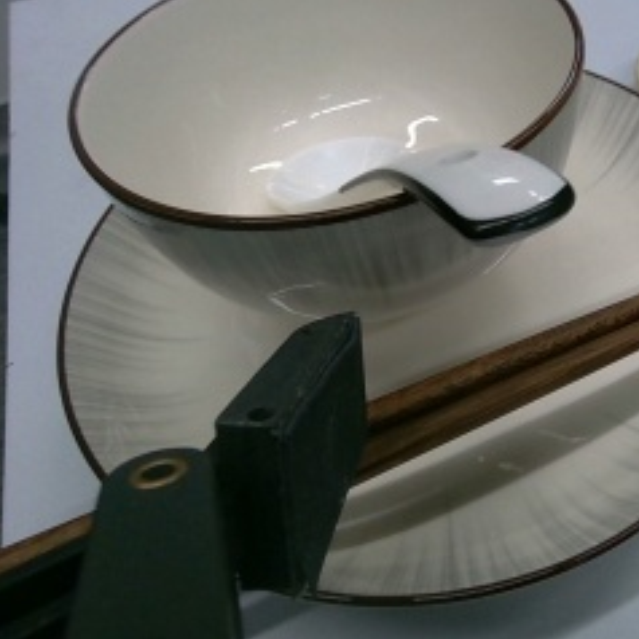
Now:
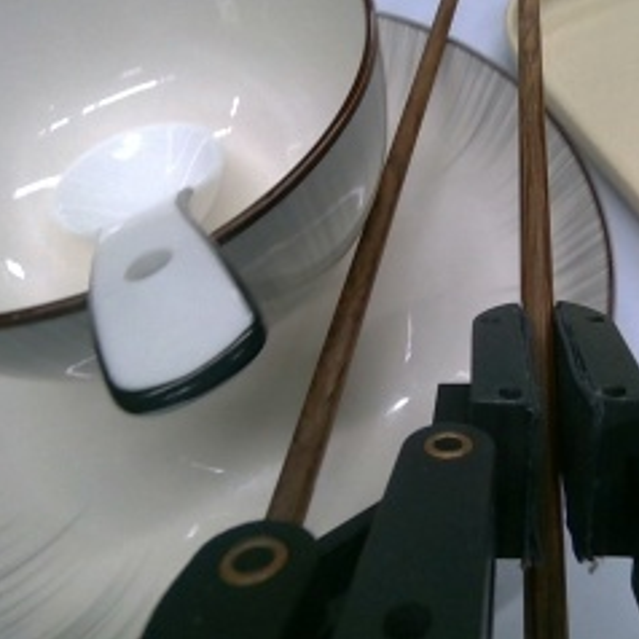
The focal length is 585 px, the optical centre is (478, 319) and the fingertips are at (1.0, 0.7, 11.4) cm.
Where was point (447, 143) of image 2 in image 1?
[592, 165]
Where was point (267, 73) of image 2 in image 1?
[459, 99]
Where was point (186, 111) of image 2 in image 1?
[386, 130]
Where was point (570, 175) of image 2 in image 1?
out of view
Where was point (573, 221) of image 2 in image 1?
out of view
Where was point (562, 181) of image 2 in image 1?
out of view
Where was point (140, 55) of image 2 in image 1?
[360, 75]
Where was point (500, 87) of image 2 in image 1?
out of view
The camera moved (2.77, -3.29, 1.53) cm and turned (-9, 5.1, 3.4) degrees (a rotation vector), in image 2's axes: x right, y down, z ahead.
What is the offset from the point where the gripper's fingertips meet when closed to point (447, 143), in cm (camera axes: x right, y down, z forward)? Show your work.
In image 1: (592, 165)
Lens distortion: small
With the camera's turn undone = (592, 165) rotated by (9, -5.1, -3.4) degrees = (531, 59)
Parallax in x = 531 - 447 = 84 px
Pixels from centre = 531 - 478 = 53 px
Depth = (focal length * move right - pixels from centre * move ahead) / parallax = (585 * 2.77 - 53 * 1.53) / 84 = (1620.45 - 81.09) / 84 = 1539.36 / 84 = 18.3 cm
Right of the camera = (x - centre x) * depth / focal length = (447 - 478) * 18.3 / 585 = -1.0 cm
Down from the camera = (y - centre y) * depth / focal length = (143 - 319) * 18.3 / 585 = -5.5 cm
From the fingertips = (right, down, depth) - fingertips = (-1.0, -5.5, 18.3) - (1.0, 0.7, 11.4) = (-2.0, -6.2, 6.9) cm
Between the fingers? no
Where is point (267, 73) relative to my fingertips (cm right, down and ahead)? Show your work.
In image 1: (459, 99)
Lens distortion: small
With the camera's turn undone = (459, 99) rotated by (9, -5.1, -3.4) degrees = (386, -13)
Parallax in x = 386 - 267 = 119 px
Pixels from centre = 386 - 478 = -92 px
Depth = (focal length * move right - pixels from centre * move ahead) / parallax = (585 * 2.77 - (-92) * 1.53) / 119 = (1620.45 - (-140.76)) / 119 = 1761.21 / 119 = 14.8 cm
Right of the camera = (x - centre x) * depth / focal length = (267 - 478) * 14.8 / 585 = -5.3 cm
Down from the camera = (y - centre y) * depth / focal length = (73 - 319) * 14.8 / 585 = -6.2 cm
From the fingertips = (right, down, depth) - fingertips = (-5.3, -6.2, 14.8) - (1.0, 0.7, 11.4) = (-6.3, -6.9, 3.4) cm
Between the fingers? no
